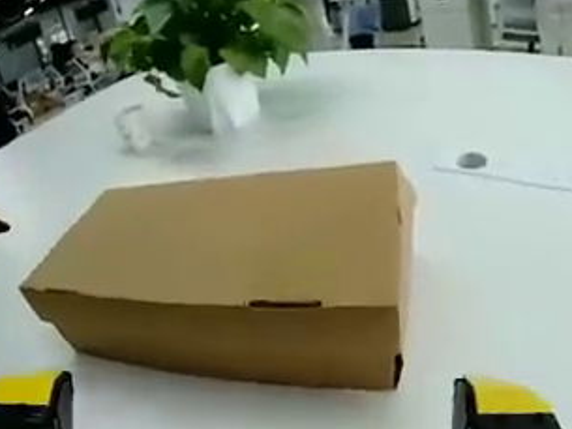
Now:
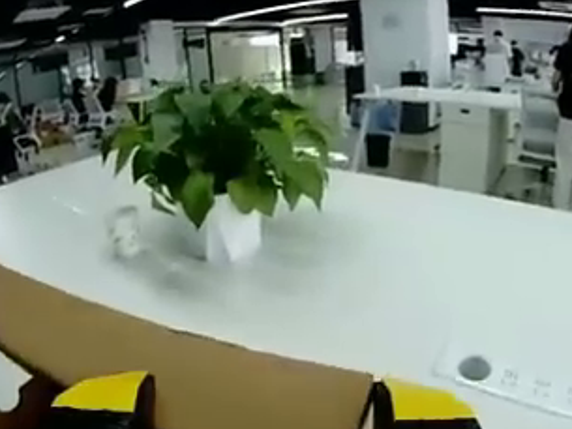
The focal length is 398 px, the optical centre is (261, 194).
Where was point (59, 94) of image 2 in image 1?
[39, 64]
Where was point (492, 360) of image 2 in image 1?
[487, 154]
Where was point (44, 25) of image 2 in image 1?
[10, 1]
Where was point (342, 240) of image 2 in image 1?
[334, 96]
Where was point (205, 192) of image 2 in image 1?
[201, 59]
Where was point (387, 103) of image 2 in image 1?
[365, 4]
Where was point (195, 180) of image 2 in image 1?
[191, 52]
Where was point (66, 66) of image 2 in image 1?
[40, 37]
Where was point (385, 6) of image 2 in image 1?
out of view
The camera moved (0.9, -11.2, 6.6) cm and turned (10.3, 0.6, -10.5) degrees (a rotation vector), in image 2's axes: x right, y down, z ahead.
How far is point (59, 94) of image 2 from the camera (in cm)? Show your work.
In image 1: (39, 64)
Lens distortion: too large to triangulate
Estimated depth ≈ 573.8 cm
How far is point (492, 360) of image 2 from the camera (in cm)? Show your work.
In image 1: (487, 154)
Lens distortion: too large to triangulate
Estimated depth ≈ 38.1 cm
